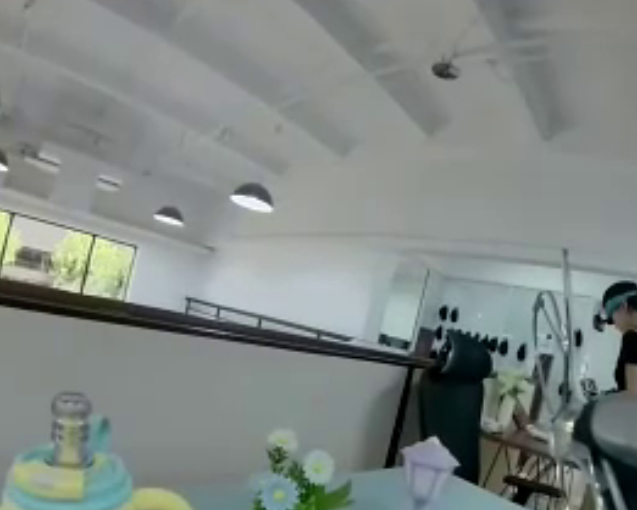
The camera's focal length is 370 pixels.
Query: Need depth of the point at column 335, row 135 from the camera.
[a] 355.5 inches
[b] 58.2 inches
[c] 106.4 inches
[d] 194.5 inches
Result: [d]
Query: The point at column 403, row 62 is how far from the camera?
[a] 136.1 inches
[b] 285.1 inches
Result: [a]
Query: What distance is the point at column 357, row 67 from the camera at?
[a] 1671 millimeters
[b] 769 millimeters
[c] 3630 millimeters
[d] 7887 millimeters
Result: [c]
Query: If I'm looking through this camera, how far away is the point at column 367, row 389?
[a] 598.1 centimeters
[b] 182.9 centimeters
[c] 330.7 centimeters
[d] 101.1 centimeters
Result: [d]
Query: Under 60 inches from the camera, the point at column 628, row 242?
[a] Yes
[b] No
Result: [b]
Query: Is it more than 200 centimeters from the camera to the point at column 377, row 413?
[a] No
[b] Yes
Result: [a]
